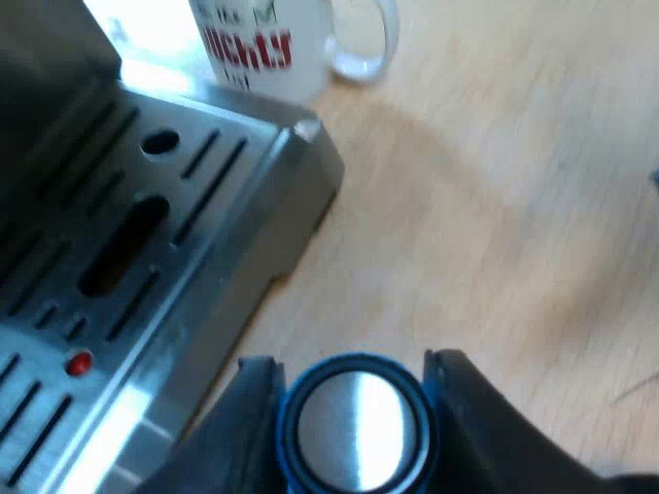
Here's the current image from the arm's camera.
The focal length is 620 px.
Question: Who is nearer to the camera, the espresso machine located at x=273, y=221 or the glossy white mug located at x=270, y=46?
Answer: the espresso machine

